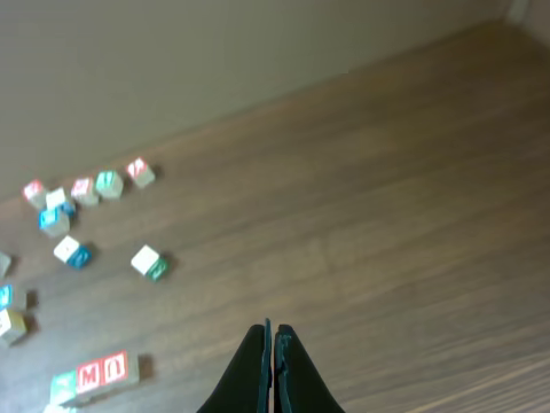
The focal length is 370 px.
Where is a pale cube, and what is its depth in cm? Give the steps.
Pixel: (149, 263)
Endpoints: (137, 252), (162, 275)
Span in pixels = sqrt((162 - 137)^2 + (275 - 252)^2) = 34 px
Actual span ≈ 4.4 cm
Distance = focal length * actual span / span in pixels = 370 * 4.4 / 34 = 47.9 cm
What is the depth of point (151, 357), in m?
0.444
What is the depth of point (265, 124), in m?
0.632
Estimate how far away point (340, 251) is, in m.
0.477
